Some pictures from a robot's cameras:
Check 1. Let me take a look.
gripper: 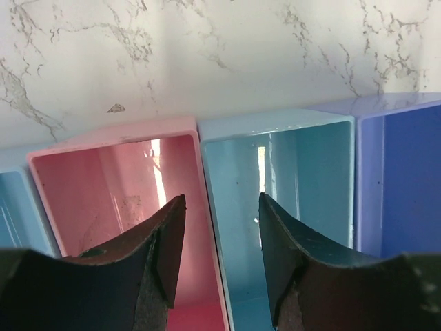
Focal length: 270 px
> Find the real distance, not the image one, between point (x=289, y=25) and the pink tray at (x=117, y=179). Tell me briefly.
approx 15.9 centimetres
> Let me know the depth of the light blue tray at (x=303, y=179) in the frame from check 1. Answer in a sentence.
I'd estimate 20.2 centimetres.
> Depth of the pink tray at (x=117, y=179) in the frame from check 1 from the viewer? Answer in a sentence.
I'd estimate 19.4 centimetres.
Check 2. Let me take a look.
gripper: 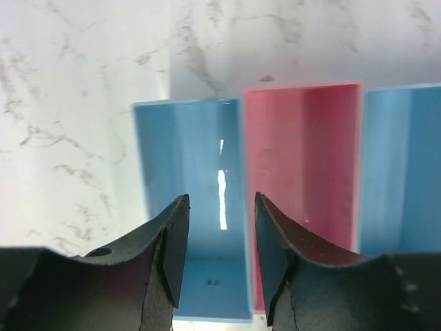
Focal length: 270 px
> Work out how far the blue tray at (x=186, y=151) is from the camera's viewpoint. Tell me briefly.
Looks like 25.7 centimetres.
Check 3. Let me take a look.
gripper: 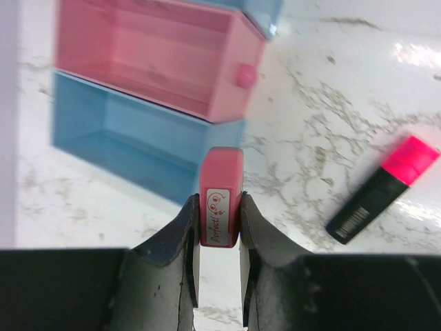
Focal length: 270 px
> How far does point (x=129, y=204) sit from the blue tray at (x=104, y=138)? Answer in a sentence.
It's about 8.5 centimetres.
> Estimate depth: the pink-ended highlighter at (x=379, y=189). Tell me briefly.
Maybe 21.6 centimetres.
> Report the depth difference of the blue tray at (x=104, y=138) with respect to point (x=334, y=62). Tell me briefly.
Approximately 8.4 centimetres.
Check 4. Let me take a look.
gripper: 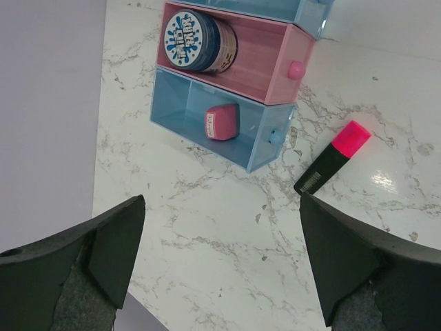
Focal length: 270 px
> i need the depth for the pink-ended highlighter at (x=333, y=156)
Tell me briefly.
Close to 29.8 centimetres.
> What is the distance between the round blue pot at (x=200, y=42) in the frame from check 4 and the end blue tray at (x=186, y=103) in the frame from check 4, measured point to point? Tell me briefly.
roughly 12.9 centimetres
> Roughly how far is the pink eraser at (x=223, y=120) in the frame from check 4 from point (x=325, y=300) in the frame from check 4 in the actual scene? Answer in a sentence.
I get 25.6 centimetres.
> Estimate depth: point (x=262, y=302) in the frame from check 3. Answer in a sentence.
That's 6.8 centimetres.
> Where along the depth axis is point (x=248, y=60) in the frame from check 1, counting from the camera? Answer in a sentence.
Point (x=248, y=60) in the frame from check 1 sits about 18.2 centimetres away.
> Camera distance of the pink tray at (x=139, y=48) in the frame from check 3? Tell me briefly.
Roughly 28.8 centimetres.
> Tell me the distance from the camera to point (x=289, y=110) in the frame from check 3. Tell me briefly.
24.5 centimetres, roughly.
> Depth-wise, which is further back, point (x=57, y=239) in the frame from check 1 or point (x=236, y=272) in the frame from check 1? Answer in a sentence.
Point (x=236, y=272) in the frame from check 1, it's more distant.
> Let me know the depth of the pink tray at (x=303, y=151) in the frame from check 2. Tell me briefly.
Around 24.6 centimetres.
